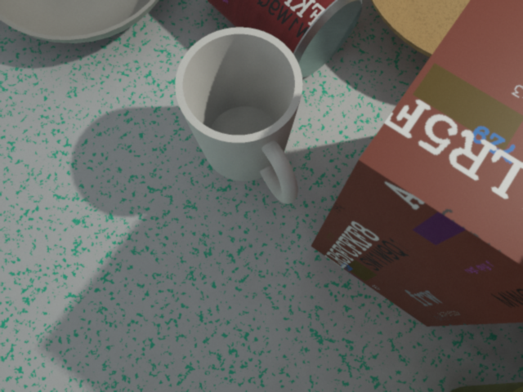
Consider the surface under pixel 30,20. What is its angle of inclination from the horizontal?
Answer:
40°
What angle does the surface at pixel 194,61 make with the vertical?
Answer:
4°
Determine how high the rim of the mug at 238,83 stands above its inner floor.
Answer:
8.7 cm
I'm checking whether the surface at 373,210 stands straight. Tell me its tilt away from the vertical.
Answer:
0°
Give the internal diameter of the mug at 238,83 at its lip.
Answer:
6.5 cm
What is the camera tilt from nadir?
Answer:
15°
